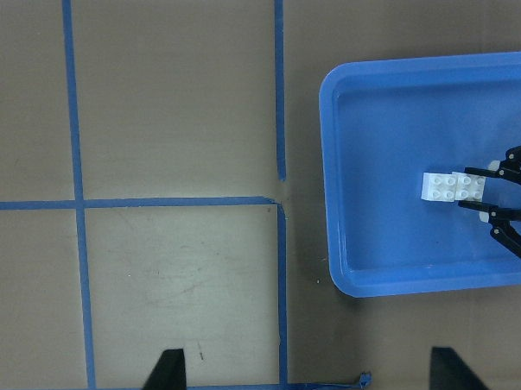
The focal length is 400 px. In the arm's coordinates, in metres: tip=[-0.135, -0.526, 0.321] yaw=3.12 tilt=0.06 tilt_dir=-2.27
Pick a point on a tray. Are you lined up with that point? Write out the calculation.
Tray: at (403, 118)
Spot straight below the gripper: (281, 237)
Gap right in the image: about 0.148 m
Gap up in the image: about 0.140 m
Image right, in the arm's axes = (cos(yaw), sin(yaw)) = (cos(3.12), sin(3.12)) = (-1.000, 0.022)
Image up, in the arm's axes = (-sin(yaw), cos(yaw)) = (-0.022, -1.000)
Move = gap right * image right + gap up * image up = 0.148 * (-1.000, 0.022) + 0.140 * (-0.022, -1.000) = (-0.151, -0.137) m
Goal = tip + move = (-0.135, -0.526) + (-0.151, -0.137) = (-0.286, -0.663) m
Length of the move = sqrt((-0.151)^2 + (-0.137)^2) = 0.204 m
Lined up (within 0.02 m)? 0.204 >= 0.02, so no
